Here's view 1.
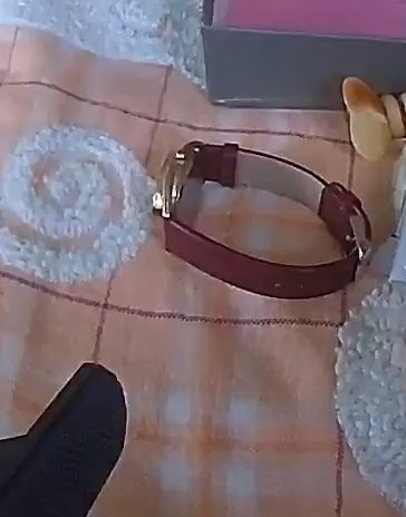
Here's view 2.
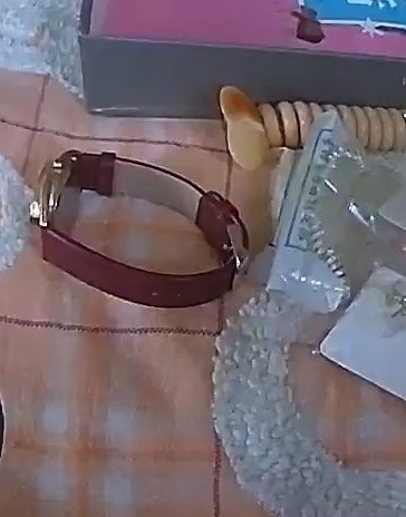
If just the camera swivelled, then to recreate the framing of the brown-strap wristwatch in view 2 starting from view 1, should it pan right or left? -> right
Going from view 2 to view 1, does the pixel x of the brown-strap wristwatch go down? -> no
